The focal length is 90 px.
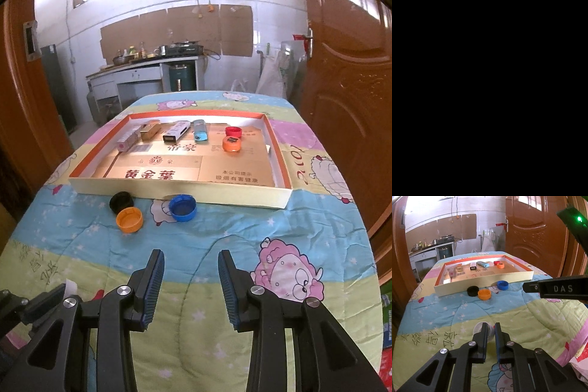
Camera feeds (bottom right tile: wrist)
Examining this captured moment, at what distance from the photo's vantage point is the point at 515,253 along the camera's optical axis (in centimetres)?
96.9

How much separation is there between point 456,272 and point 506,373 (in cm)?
34.6

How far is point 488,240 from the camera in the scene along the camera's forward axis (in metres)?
1.405

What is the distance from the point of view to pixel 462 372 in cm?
4.1

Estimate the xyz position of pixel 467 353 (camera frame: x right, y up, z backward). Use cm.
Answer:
(-1.8, -4.7, -6.0)

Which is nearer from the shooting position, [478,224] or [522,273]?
[522,273]

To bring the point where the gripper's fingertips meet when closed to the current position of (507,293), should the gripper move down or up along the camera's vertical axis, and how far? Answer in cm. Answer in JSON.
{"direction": "up", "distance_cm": 4.5}

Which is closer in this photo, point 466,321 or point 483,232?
point 466,321

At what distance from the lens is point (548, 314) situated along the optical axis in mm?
168

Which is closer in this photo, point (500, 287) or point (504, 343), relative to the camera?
point (504, 343)

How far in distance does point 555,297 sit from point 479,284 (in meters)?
0.195

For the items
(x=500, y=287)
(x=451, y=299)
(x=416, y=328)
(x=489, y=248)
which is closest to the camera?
(x=416, y=328)

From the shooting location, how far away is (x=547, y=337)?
125mm

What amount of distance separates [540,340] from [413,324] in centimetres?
25.2

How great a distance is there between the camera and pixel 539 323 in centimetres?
15.2

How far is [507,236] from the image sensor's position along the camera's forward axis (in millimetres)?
1017

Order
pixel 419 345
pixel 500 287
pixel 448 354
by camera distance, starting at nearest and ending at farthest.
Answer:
1. pixel 448 354
2. pixel 419 345
3. pixel 500 287

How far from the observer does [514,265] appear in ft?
1.231

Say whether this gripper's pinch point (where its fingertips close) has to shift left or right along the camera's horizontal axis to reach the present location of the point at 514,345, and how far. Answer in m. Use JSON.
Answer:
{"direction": "right", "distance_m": 0.019}

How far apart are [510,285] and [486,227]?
2.225 m

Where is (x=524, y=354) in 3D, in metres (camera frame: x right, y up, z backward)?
(0.028, -0.048, -0.058)

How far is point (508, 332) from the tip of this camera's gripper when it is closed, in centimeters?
3.6

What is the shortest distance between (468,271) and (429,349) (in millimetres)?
291

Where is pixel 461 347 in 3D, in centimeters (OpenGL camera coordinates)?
(-2.5, -4.6, -6.8)

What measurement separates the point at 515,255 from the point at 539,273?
0.726 metres

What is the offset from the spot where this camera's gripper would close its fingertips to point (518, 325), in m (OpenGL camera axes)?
(0.049, -0.010, -0.024)

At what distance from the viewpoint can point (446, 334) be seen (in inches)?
5.35
